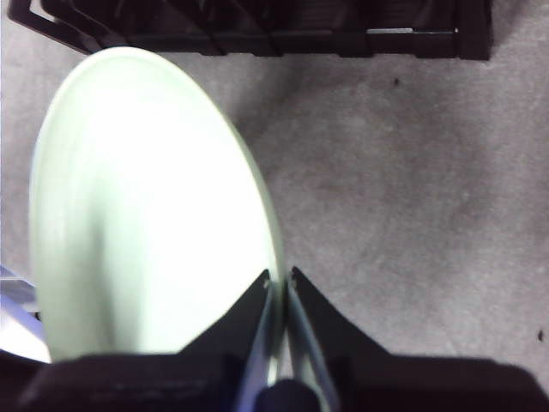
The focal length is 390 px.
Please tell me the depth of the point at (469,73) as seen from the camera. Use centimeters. 23.4 cm
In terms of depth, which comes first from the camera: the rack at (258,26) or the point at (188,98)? the point at (188,98)
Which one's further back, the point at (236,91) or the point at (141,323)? the point at (236,91)
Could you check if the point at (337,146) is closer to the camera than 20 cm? nope
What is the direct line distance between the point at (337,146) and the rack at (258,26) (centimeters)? 9.9 cm
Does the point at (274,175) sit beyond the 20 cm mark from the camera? yep
